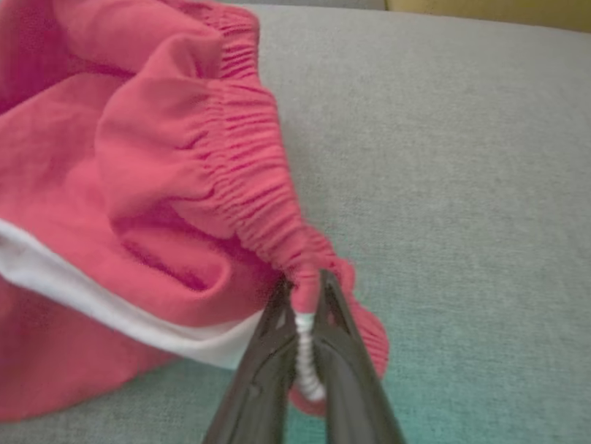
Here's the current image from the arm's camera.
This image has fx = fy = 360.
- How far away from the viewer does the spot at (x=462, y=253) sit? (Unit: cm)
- 15.8 cm
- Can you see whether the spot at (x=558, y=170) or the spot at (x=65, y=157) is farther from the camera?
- the spot at (x=558, y=170)
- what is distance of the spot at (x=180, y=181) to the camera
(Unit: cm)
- 9.9 cm
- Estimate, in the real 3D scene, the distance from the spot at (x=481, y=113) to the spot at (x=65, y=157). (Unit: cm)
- 22.1 cm
